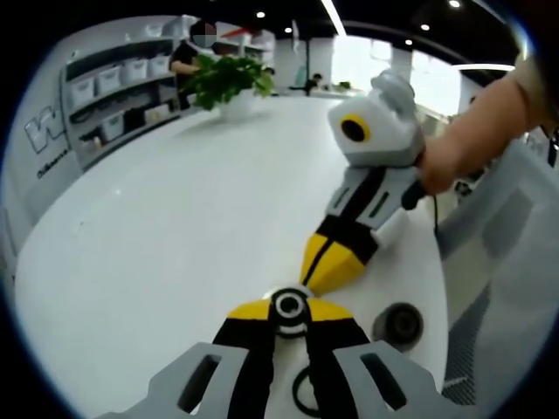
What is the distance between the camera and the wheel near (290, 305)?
5.0 inches

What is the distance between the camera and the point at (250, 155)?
14.3 inches

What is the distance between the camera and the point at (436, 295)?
5.1 inches

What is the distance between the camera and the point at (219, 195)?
10.2 inches

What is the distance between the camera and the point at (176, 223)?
8.4 inches

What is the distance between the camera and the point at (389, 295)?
5.4 inches

